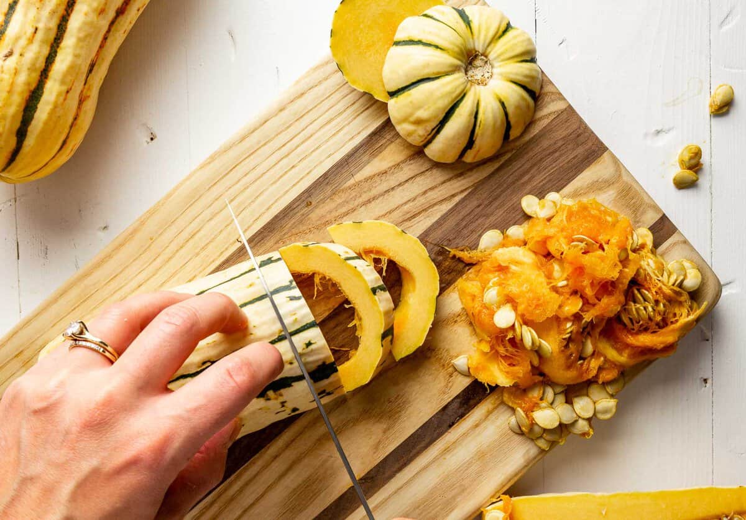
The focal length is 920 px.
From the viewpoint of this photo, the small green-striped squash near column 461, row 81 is 40.1 centimeters away.
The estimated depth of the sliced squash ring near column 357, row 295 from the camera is 38.9 centimeters.
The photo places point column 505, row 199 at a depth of 43.0 centimeters.
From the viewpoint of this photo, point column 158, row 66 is 46.1 centimeters away.
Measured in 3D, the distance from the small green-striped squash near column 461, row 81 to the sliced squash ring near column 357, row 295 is 10.4 centimeters.
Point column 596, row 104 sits 45.6 centimeters from the camera.
